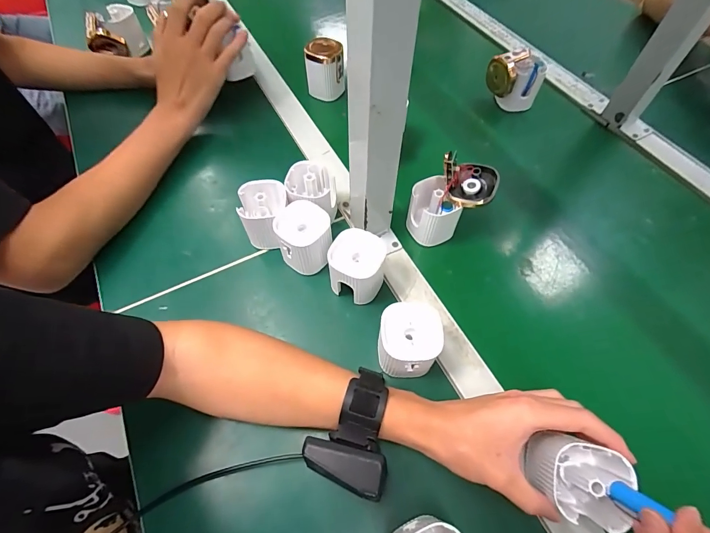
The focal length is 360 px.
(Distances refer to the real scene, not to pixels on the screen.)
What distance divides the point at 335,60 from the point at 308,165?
0.23m

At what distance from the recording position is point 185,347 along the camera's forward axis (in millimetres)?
302

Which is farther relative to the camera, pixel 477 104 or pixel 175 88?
pixel 477 104

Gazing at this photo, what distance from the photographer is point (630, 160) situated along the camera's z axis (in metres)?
0.53

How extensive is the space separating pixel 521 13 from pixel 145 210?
0.97 metres

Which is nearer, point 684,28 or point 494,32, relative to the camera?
point 684,28

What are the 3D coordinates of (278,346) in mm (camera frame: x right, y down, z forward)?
(-69, 72, 328)

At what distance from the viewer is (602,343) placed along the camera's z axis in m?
0.42

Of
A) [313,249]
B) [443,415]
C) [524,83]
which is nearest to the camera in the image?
[443,415]

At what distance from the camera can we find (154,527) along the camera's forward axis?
0.995 feet

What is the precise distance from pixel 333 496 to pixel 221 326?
18.2 cm

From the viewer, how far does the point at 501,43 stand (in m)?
0.70

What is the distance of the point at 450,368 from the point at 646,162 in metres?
0.43

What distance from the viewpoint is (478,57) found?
0.82 meters

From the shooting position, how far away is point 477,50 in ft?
2.68

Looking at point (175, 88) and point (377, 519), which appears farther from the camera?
point (175, 88)

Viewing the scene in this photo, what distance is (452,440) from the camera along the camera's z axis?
0.926 ft

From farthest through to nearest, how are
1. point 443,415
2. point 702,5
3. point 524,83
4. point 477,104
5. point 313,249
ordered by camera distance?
point 477,104, point 524,83, point 702,5, point 313,249, point 443,415

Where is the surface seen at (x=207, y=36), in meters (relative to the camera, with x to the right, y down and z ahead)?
(-0.200, -0.312, 0.491)

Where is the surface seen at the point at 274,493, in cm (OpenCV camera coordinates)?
(-7.2, 20.3, 32.4)

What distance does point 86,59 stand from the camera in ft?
1.89

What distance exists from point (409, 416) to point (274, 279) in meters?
0.22

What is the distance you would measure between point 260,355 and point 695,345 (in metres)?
0.44
